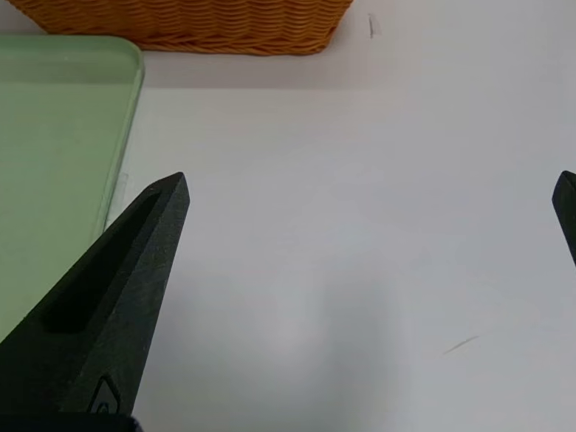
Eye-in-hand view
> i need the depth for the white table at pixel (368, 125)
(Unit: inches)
13.7 in
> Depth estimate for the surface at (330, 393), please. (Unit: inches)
9.3 in
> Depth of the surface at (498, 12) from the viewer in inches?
17.1 in
